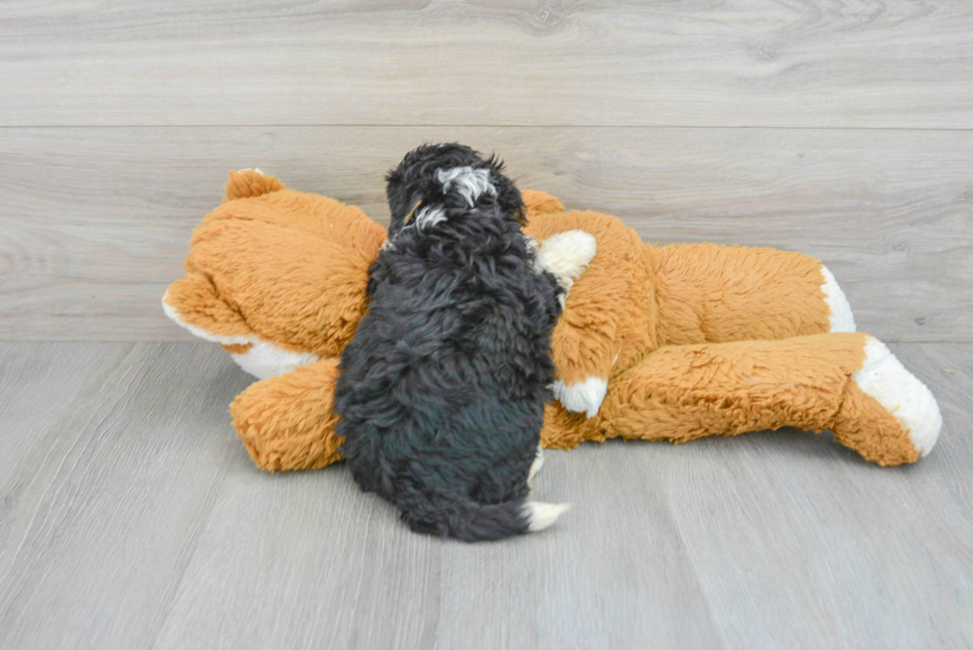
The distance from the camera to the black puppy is 26.6 in.
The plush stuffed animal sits 29.4 in from the camera.
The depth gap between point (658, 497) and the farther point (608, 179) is 6.5 in.
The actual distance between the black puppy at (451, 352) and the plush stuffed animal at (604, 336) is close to 5.3 in.
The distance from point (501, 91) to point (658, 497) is 14.6 in.
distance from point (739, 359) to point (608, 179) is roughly 8.5 in
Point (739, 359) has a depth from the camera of 29.9 in.
